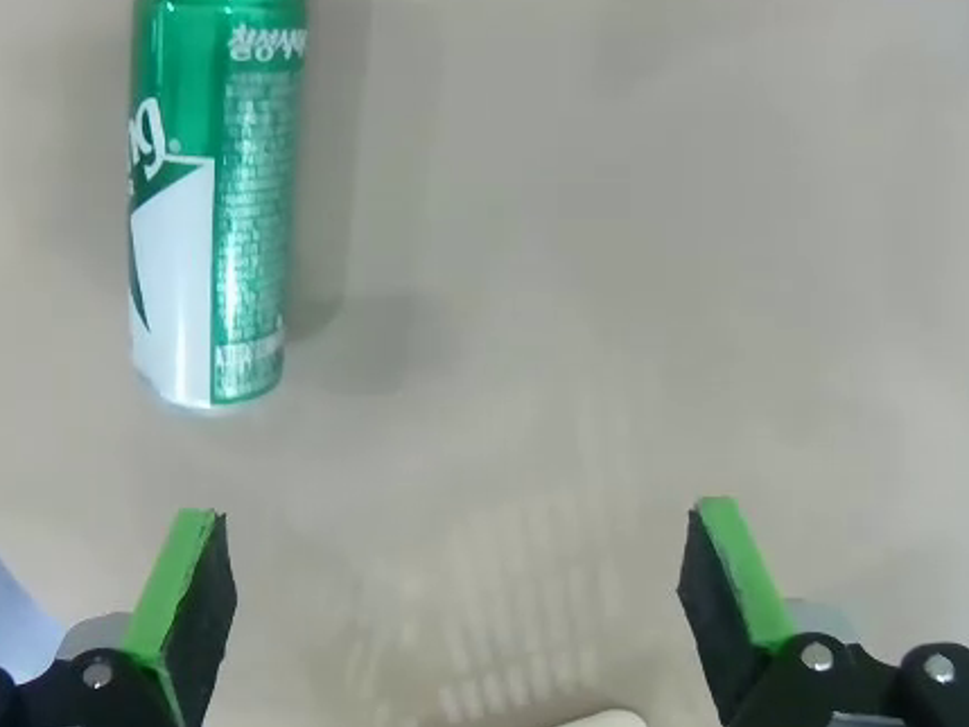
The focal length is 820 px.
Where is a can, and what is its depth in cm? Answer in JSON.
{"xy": [220, 44], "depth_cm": 21.2}
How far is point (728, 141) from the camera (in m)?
0.248
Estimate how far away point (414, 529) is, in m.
0.316
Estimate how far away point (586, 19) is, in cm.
24.0
